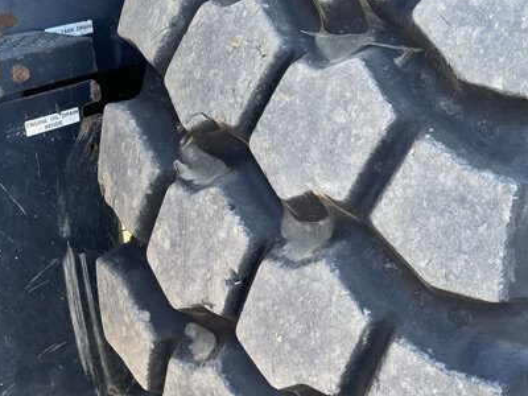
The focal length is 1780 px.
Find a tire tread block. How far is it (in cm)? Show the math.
Pixel: (136, 161)
Edges: (135, 235), (141, 94)
Span in the image = √((141 - 135)² + (235 - 94)²) = 141 px
Real span ≈ 16.2 cm
Distance = focal length · real span / span in the image = 1780 · 16.2 / 141 = 204.5 cm
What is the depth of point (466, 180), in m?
1.791
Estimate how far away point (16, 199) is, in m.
2.062
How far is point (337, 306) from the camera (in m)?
1.845
